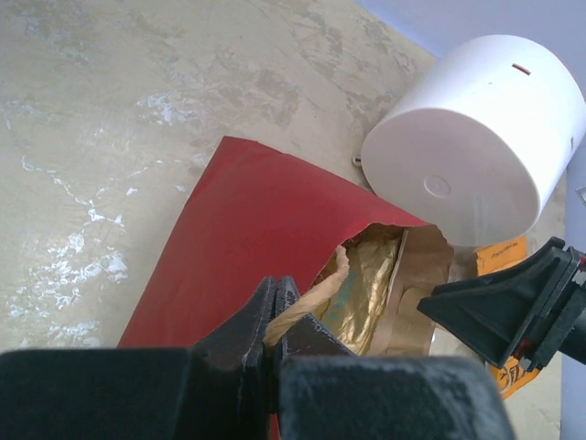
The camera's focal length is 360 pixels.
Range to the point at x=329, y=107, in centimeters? Depth: 58.0 cm.
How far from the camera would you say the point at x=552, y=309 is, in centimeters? Estimated at 25.8 cm.
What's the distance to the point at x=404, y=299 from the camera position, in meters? Around 0.398 m.
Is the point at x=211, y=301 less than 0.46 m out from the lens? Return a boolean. True
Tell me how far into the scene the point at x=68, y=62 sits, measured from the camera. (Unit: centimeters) Its depth is about 42.2 cm.
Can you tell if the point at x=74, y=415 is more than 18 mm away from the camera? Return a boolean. True
